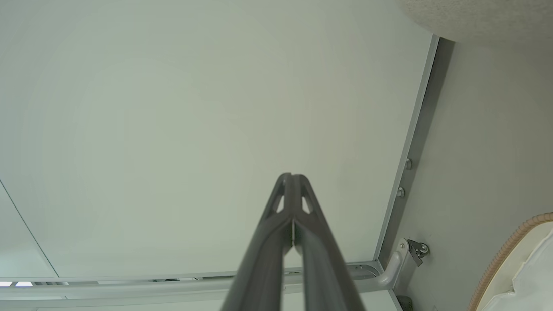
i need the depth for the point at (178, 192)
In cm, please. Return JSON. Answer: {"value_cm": 72.7}
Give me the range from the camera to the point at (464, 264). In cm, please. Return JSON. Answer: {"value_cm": 57.9}
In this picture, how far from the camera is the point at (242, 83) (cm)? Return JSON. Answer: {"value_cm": 61.3}
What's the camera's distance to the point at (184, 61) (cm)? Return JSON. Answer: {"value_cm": 58.0}
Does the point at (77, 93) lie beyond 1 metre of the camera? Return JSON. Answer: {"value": false}
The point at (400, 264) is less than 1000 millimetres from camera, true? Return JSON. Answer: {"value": true}
